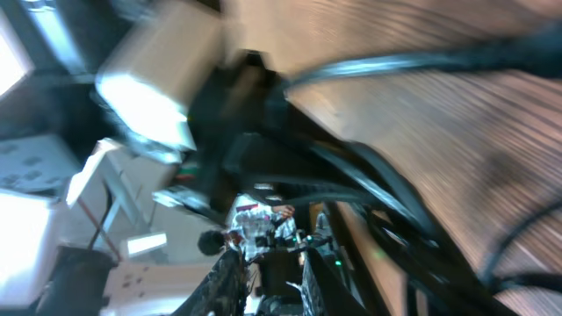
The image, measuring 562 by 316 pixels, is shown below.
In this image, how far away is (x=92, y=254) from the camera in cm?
37.6

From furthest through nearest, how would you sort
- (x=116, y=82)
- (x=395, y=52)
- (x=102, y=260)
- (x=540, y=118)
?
(x=102, y=260), (x=395, y=52), (x=540, y=118), (x=116, y=82)

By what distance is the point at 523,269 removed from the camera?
0.442 ft

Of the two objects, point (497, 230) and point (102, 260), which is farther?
point (102, 260)

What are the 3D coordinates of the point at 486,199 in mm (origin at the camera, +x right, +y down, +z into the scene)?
(110, 23, 149)

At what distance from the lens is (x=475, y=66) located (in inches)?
5.42

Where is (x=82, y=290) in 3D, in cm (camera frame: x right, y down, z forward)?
(-23.6, 16.1, 34.0)

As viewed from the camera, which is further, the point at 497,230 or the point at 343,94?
the point at 343,94

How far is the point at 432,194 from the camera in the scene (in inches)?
7.75

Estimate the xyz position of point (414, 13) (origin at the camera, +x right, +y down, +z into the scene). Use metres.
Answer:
(0.084, -0.088, 0.174)

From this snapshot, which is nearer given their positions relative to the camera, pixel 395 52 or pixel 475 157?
pixel 475 157

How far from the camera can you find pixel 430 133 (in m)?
0.18

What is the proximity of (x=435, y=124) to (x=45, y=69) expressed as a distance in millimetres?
240

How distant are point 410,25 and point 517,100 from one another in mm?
88

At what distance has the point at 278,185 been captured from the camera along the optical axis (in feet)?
0.55

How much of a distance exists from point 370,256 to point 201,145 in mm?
292

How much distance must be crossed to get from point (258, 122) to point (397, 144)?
138mm

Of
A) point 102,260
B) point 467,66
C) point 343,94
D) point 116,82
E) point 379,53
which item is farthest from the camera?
point 102,260

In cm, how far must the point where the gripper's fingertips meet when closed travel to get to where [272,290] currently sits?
34.0

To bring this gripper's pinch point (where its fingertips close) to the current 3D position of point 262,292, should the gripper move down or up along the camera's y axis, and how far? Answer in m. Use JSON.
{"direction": "down", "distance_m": 0.154}

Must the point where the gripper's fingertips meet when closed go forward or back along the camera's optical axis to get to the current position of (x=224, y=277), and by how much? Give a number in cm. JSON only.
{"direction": "back", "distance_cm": 2.5}

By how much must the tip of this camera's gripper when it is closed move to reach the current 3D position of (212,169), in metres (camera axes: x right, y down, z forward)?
(-0.032, -0.028, 0.045)

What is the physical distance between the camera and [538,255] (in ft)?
0.41

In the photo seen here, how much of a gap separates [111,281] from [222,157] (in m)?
0.33

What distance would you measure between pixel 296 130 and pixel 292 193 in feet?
0.13

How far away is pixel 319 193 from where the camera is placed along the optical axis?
0.507 feet

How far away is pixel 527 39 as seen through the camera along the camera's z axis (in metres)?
0.11
